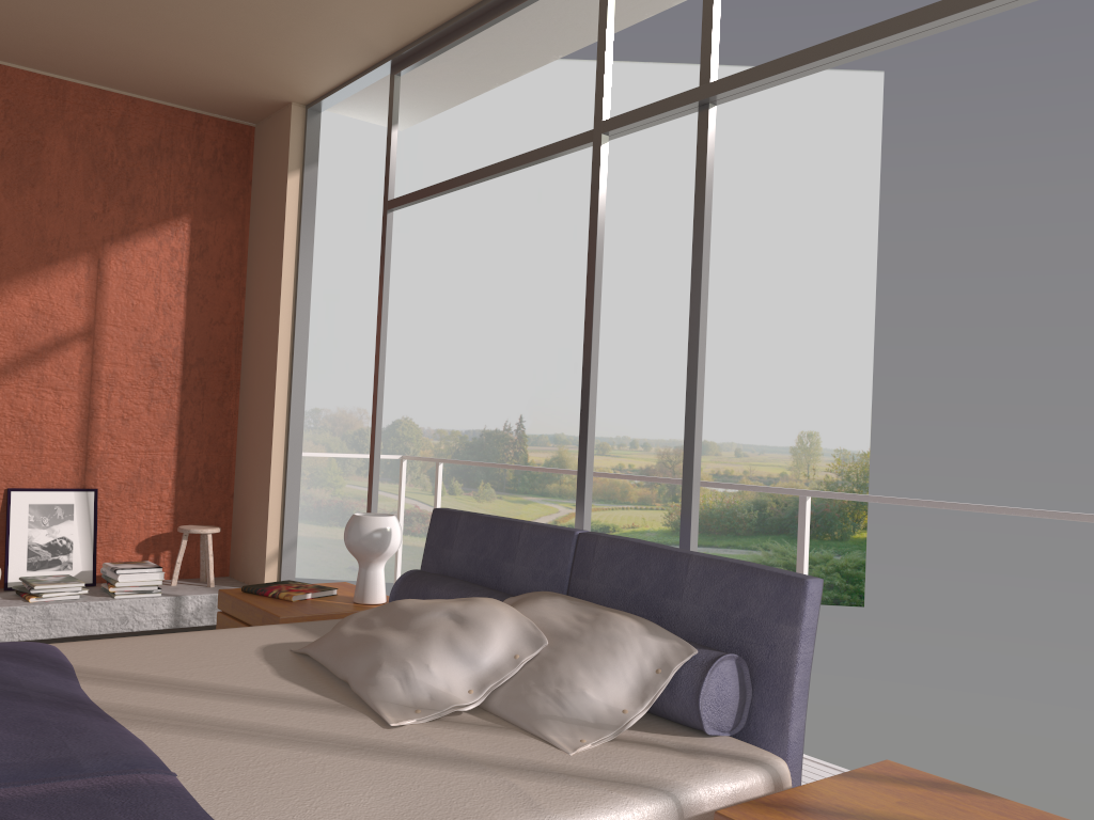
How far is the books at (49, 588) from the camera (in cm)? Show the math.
Opposite edges: (21, 590), (83, 590)
Real size ≈ 32.8 cm
Apparent size = 83 − 21 = 62 px
Focal length ≈ 950 px
Distance = focal length × real size ÷ apparent size = 950 × 32.8 ÷ 62 = 502.6 cm
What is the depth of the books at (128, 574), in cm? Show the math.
Opposite edges: (101, 572), (164, 576)
Real size ≈ 34.9 cm
Apparent size = √((164 − 101)² + (576 − 572)²) = 63 px
Distance = focal length × real size ÷ apparent size = 950 × 34.9 ÷ 63 = 526.3 cm
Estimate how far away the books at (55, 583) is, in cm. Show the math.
Opposite edges: (24, 585), (83, 582)
Real size ≈ 31.6 cm
Apparent size = √((83 − 24)² + (585 − 582)²) = 59 px
Distance = focal length × real size ÷ apparent size = 950 × 31.6 ÷ 59 = 508.8 cm
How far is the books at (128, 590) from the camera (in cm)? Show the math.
Opposite edges: (104, 589), (161, 591)
Real size ≈ 31.6 cm
Apparent size = √((161 − 104)² + (591 − 589)²) = 57 px
Distance = focal length × real size ÷ apparent size = 950 × 31.6 ÷ 57 = 526.7 cm
